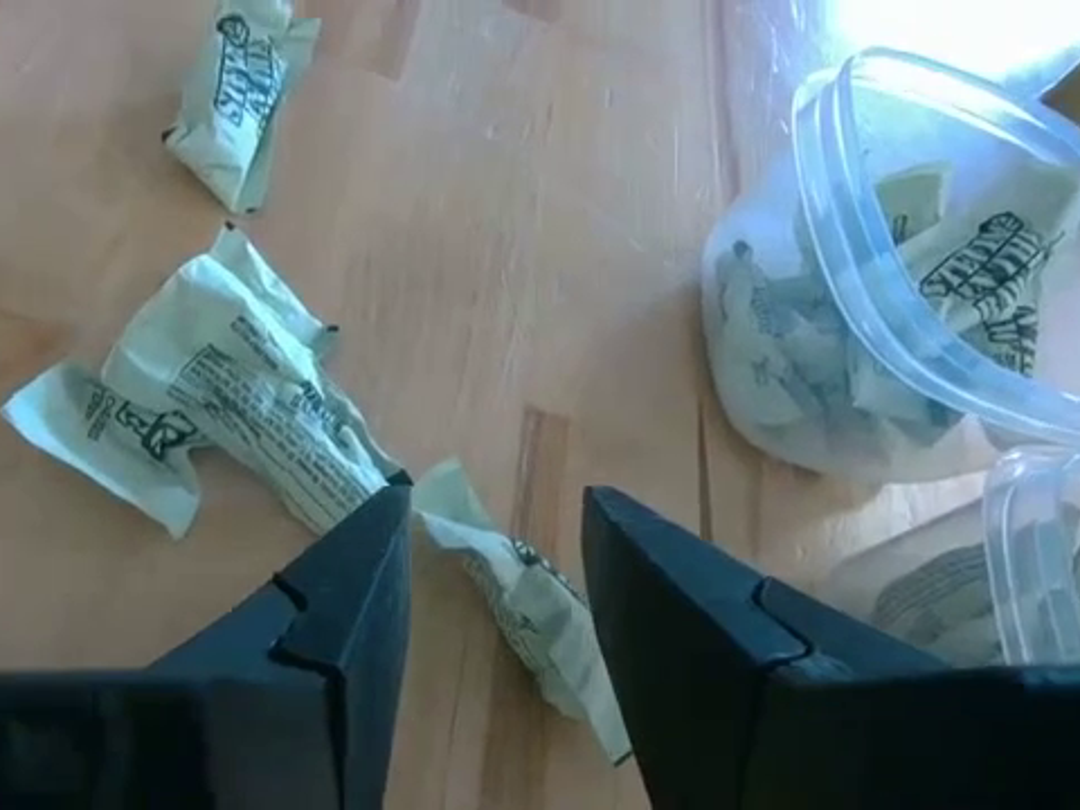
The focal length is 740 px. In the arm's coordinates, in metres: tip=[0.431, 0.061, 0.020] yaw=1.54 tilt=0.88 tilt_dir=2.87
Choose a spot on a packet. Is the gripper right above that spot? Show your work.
Packet: pixel (255, 55)
Where the gripper would land: (478, 555)
Error right in the image: about -0.049 m
Error up in the image: about 0.110 m
Image right, in the arm's axes = (cos(yaw), sin(yaw)) = (cos(1.54), sin(1.54)) = (0.031, 1.000)
Image up, in the arm's axes = (-sin(yaw), cos(yaw)) = (-1.000, 0.031)
Move = error right * image right + error up * image up = -0.049 * (0.031, 1.000) + 0.110 * (-1.000, 0.031) = (-0.112, -0.046) m
Target = tip + move = (0.431, 0.061) + (-0.112, -0.046) = (0.319, 0.015) m
Distance to move = sqrt((-0.112)^2 + (-0.046)^2) = 0.121 m
Lined up (within 0.02 m)? 0.121 >= 0.02, so no
